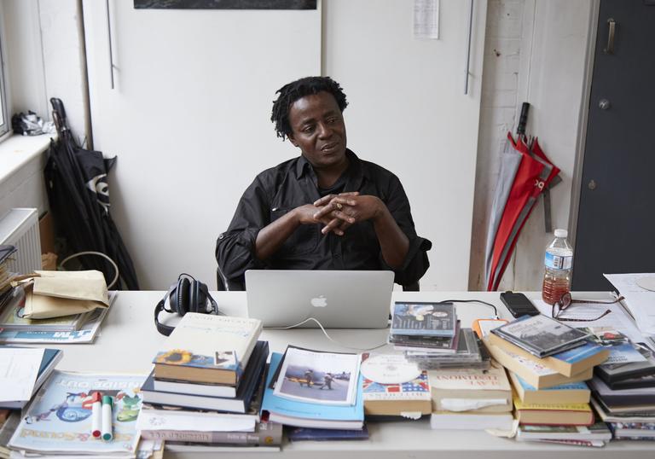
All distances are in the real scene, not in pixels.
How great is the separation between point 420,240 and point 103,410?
108cm

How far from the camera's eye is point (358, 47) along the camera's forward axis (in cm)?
329

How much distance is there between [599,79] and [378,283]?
6.95 feet

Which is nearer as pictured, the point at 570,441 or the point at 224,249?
the point at 570,441

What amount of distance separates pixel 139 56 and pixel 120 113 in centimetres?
27

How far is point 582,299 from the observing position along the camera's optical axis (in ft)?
6.66

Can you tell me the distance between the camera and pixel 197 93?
3.31 metres

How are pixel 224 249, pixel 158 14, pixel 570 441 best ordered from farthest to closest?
pixel 158 14 → pixel 224 249 → pixel 570 441

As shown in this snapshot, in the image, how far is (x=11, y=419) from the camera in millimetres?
1490

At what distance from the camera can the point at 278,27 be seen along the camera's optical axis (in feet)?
10.6

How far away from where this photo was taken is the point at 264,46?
10.7 ft

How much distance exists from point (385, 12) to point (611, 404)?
2236 mm

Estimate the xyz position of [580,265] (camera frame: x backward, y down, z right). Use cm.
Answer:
(-359, 18, 124)

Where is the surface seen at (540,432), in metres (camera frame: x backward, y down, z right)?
(-1.46, 0.40, 0.42)

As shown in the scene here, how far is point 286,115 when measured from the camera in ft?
7.61

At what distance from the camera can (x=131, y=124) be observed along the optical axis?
10.9ft

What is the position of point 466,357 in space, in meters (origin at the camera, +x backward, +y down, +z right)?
(-1.57, 0.28, 0.30)

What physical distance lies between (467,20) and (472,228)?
997 millimetres

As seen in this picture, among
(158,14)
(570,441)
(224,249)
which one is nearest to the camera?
(570,441)

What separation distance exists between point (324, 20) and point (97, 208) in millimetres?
1332

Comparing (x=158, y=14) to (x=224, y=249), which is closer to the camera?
(x=224, y=249)

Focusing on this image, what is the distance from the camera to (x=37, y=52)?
10.7 ft
